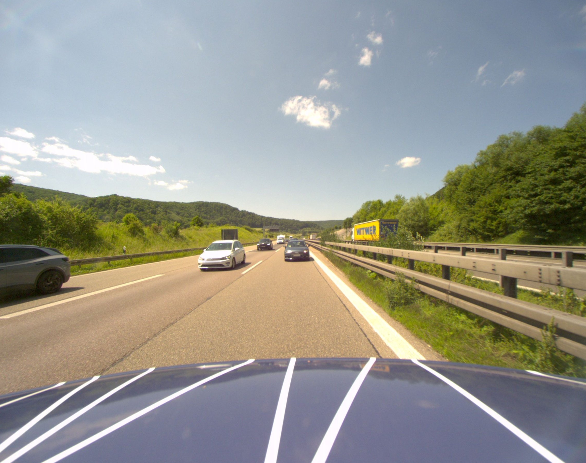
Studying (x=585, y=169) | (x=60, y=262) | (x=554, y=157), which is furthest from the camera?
(x=554, y=157)

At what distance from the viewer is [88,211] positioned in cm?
1948

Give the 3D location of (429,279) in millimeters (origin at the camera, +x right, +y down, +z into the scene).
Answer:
(3275, 1152, 5594)

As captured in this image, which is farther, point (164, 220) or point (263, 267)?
point (164, 220)

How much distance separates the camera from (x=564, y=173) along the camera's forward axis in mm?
20829

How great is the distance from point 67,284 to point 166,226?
26566 millimetres

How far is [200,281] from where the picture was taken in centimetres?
965

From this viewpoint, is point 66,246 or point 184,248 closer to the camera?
point 66,246

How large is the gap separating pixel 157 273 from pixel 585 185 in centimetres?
3303

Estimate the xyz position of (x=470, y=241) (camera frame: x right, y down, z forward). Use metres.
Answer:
(24.42, 1.42, 32.18)

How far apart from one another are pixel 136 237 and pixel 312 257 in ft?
58.6

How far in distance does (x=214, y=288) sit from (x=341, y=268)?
18.2 ft

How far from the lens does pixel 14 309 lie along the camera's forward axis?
20.5 feet

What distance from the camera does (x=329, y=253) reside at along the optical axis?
14.9m

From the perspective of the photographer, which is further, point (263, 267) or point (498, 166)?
point (498, 166)

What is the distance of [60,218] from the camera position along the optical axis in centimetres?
1761

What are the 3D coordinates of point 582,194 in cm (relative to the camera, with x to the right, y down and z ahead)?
(2351, -294, 1919)

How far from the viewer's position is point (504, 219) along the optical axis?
2803 centimetres

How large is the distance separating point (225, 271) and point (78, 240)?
13.8 metres

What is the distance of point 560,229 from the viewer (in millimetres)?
20954

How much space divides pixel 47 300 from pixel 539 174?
35.4m

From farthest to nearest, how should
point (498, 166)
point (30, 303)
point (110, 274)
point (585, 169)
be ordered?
point (498, 166) > point (585, 169) > point (110, 274) > point (30, 303)

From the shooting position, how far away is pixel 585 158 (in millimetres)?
21973
